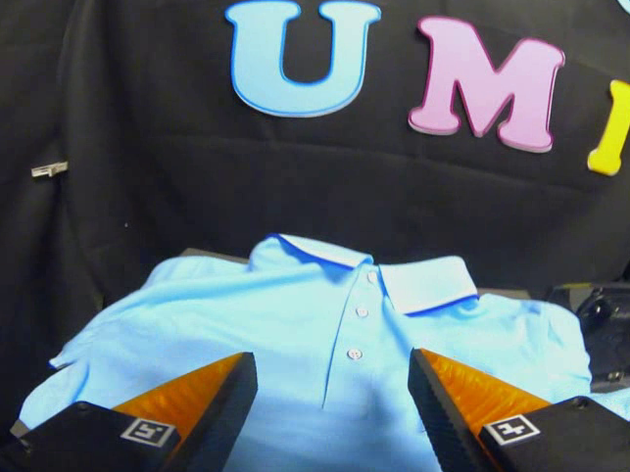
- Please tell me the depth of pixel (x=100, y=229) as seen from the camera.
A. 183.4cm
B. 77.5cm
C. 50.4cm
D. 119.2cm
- B
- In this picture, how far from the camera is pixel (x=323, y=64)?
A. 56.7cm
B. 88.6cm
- A
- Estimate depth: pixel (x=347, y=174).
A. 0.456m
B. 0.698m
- B
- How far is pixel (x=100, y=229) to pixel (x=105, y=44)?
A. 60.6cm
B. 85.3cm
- A
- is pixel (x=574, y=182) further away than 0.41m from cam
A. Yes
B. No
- A
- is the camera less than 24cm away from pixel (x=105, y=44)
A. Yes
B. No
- B
